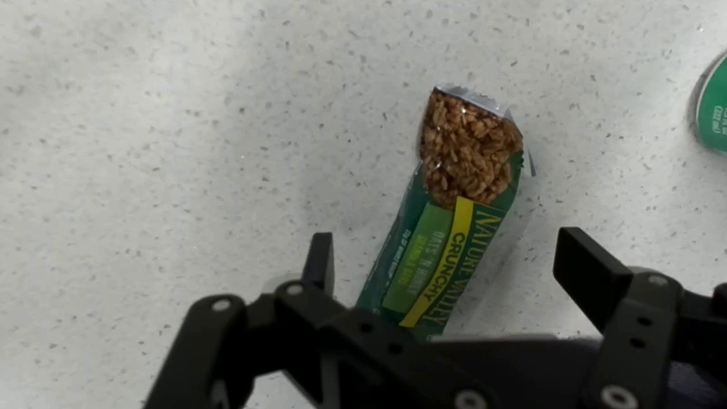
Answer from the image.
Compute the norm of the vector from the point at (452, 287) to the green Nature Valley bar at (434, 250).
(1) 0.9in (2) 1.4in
1
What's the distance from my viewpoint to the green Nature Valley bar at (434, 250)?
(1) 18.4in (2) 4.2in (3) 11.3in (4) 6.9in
4
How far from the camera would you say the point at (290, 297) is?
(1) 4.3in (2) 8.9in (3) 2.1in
1
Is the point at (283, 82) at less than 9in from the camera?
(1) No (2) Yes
2
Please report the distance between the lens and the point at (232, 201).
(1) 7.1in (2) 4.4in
1
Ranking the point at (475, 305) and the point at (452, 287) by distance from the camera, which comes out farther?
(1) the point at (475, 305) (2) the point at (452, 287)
1
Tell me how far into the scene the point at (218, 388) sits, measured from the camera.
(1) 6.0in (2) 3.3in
2
